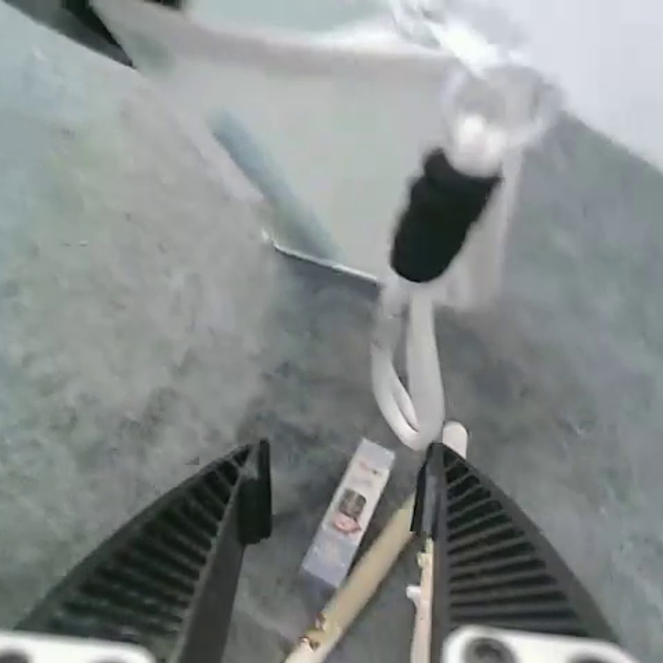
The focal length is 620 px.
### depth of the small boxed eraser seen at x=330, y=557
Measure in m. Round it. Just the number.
0.24

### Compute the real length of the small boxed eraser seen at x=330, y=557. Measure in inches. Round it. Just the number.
2

